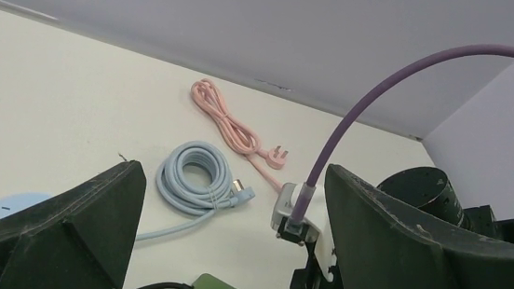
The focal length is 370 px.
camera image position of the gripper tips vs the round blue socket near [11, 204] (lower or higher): Higher
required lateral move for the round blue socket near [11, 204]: Left
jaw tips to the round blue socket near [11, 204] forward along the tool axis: 9.5 centimeters
